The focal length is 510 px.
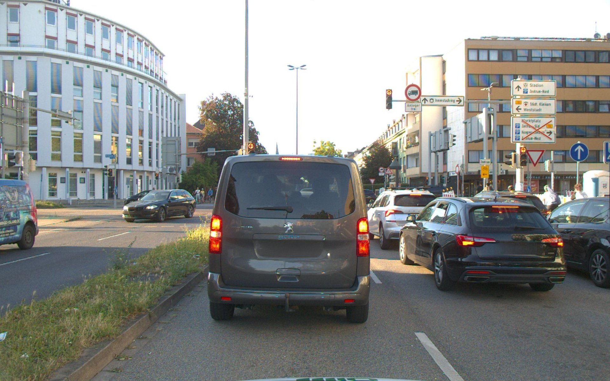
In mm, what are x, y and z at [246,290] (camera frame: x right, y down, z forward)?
(-665, 1032, 5355)

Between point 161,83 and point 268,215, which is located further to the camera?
point 161,83

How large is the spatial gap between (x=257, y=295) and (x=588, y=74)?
6621cm

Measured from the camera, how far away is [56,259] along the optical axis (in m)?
11.8

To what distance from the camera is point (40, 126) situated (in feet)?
184

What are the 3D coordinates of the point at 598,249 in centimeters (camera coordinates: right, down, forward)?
(500, 102, 888)

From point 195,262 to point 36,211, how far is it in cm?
721

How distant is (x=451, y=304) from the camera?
714 centimetres

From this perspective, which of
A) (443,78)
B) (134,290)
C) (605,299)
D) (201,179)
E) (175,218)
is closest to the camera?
(134,290)

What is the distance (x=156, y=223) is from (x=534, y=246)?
19.5m

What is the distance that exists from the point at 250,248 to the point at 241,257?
134 millimetres

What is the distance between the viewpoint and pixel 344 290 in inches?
216

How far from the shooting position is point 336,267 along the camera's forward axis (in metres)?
5.51

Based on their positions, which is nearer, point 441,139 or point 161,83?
point 441,139

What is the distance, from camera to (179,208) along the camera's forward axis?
26184 millimetres

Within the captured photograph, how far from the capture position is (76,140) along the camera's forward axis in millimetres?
63046

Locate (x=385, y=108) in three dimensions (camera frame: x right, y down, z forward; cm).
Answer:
(329, -327, 2233)

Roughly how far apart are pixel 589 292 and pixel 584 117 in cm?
6036

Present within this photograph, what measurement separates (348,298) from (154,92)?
7075 cm

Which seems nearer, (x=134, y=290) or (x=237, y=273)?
(x=237, y=273)

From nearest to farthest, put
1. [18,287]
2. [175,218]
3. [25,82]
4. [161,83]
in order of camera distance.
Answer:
[18,287] < [175,218] < [25,82] < [161,83]

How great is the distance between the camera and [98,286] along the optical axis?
6784 millimetres

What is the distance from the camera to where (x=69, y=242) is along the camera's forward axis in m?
15.5
